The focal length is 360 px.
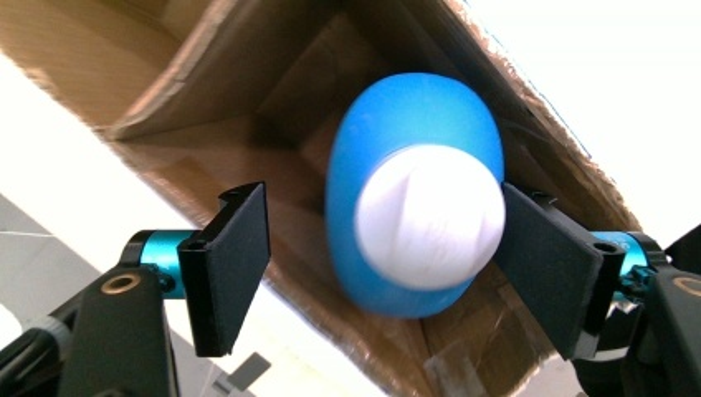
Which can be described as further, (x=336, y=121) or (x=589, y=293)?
(x=336, y=121)

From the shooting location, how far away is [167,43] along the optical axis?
224 mm

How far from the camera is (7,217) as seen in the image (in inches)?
41.11

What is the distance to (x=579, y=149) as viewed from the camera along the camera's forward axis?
3.90 inches

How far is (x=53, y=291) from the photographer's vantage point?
3.606ft

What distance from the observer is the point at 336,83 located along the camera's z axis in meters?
0.25

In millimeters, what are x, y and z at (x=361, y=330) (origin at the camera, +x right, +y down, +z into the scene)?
(4, 49, 135)

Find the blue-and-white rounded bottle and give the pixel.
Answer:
(414, 220)

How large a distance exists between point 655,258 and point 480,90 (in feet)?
0.23

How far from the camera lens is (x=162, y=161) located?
0.375 ft

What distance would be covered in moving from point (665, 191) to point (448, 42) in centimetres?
27.1

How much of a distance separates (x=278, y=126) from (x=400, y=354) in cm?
18.0

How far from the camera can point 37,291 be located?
3.611 ft

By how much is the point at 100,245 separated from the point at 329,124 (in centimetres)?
23.2

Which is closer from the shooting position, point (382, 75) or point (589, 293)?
point (589, 293)

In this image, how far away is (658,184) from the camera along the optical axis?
0.27m

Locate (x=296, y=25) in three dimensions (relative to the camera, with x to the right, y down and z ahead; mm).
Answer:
(-27, -87, 179)

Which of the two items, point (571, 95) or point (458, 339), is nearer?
point (458, 339)
